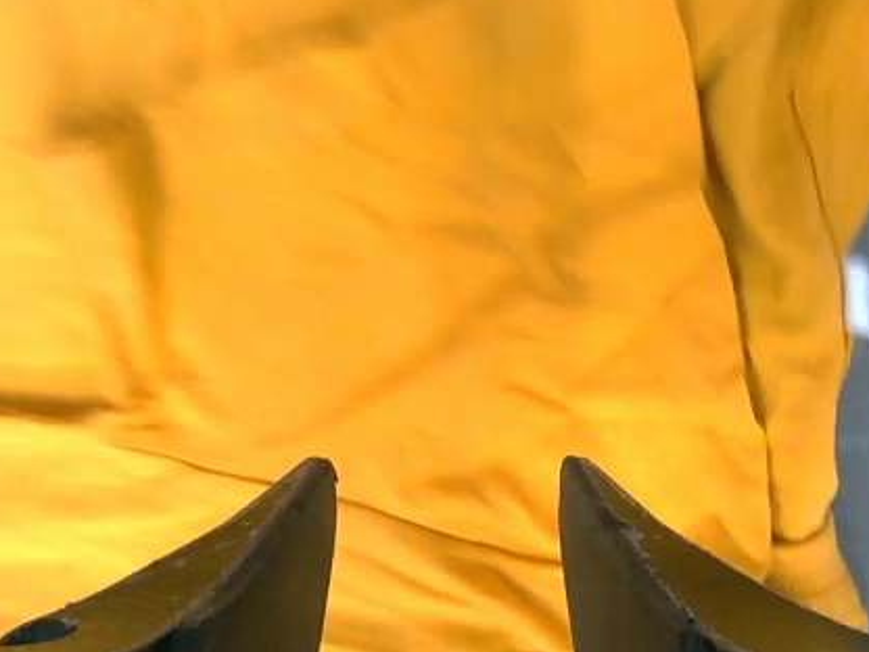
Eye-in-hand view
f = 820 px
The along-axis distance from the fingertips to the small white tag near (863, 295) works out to 4.0 centimetres.
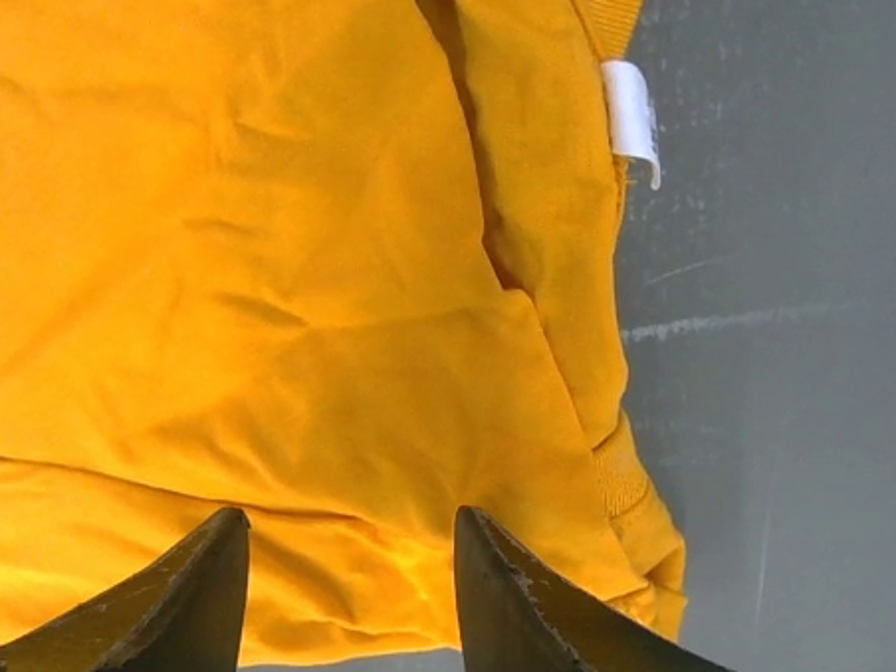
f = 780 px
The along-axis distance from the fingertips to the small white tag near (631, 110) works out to 3.3 centimetres.
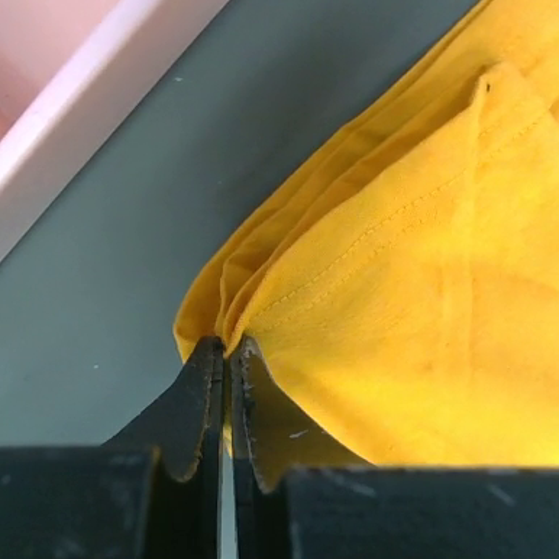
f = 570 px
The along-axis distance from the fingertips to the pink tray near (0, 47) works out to 8.0 centimetres.
